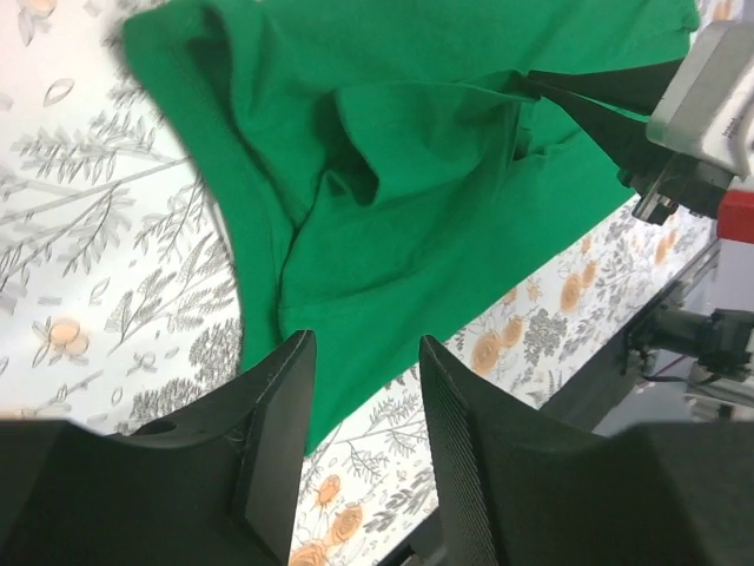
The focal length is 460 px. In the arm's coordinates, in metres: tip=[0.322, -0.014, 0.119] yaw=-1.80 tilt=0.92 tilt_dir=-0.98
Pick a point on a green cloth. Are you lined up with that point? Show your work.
Green cloth: pixel (391, 185)
Going straight down, the gripper lands at: (220, 283)
Offset right in the picture ≈ 0.081 m
Offset up in the picture ≈ 0.046 m
Picture right, in the arm's axes = (cos(yaw), sin(yaw)) = (cos(-1.80), sin(-1.80)) = (-0.227, -0.974)
Picture up, in the arm's axes = (-sin(yaw), cos(yaw)) = (0.974, -0.227)
Move = offset right · picture right + offset up · picture up = 0.081 · (-0.227, -0.974) + 0.046 · (0.974, -0.227) = (0.026, -0.089) m
New position = tip + move = (0.322, -0.014) + (0.026, -0.089) = (0.348, -0.103) m
Length of the move = √(0.026² + (-0.089)²) = 0.093 m
Lined up (within 0.02 m)? 0.093 ≥ 0.02, so no
